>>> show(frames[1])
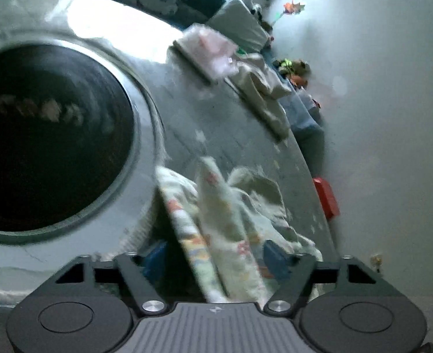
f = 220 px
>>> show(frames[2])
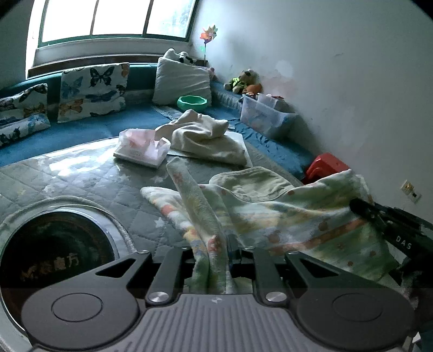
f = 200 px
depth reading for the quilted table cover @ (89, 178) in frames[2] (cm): 36.6
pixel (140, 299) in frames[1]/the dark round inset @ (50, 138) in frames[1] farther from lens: dark round inset @ (50, 138) in frames[1]
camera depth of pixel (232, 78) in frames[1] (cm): 45.9
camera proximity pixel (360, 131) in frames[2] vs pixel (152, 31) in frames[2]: pixel (360, 131) in frames[2]
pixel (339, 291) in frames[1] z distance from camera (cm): 5.8
